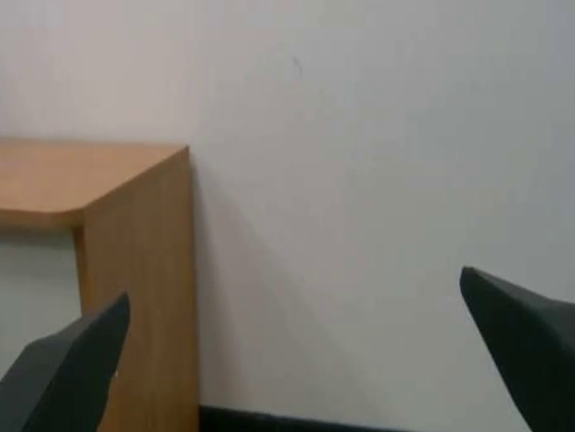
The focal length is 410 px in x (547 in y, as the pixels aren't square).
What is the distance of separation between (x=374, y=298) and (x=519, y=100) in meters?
0.321

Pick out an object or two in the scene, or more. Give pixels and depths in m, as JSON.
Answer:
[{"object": "wall", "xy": [406, 157], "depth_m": 0.674}]

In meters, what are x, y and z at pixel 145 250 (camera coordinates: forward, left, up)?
(0.532, 0.188, -0.034)

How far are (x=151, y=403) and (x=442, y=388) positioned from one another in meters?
0.515

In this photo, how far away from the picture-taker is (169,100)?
691 mm

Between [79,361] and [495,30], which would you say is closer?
[79,361]

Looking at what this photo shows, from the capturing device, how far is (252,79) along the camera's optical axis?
67.3 cm

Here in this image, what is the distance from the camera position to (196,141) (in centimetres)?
70.2

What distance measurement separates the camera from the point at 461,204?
68.0cm

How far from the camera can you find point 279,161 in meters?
0.696

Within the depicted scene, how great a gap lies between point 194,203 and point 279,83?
21.5 cm

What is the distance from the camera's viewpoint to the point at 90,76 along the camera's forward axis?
69.4cm

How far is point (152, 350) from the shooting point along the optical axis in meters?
0.563

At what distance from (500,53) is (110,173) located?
567 millimetres

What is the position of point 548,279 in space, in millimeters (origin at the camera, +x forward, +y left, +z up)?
(691, -429, -79)

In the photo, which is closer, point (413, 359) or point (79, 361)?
point (79, 361)

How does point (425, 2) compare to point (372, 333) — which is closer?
point (425, 2)

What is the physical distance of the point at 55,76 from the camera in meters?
0.698
